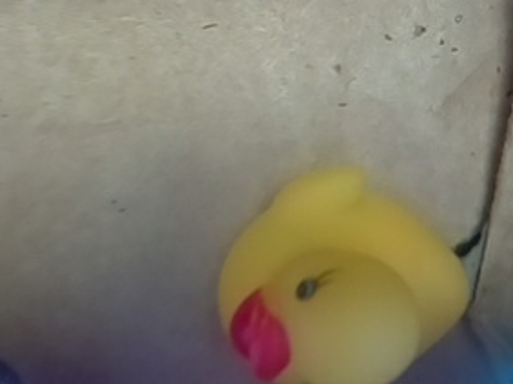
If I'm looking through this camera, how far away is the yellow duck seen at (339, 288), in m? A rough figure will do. 0.07 m
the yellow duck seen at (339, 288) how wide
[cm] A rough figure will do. 3 cm
